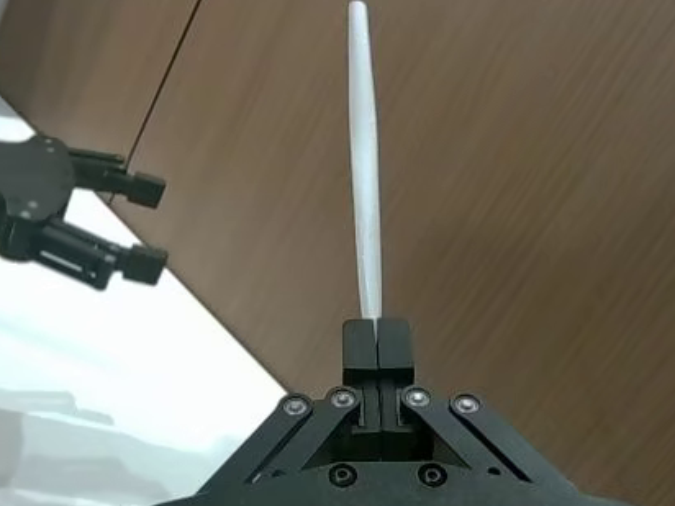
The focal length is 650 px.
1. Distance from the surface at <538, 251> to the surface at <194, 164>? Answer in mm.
375mm
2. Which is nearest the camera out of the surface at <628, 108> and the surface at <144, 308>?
The surface at <628, 108>
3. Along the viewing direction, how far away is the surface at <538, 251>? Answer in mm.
469mm
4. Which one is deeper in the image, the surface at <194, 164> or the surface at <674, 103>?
The surface at <194, 164>
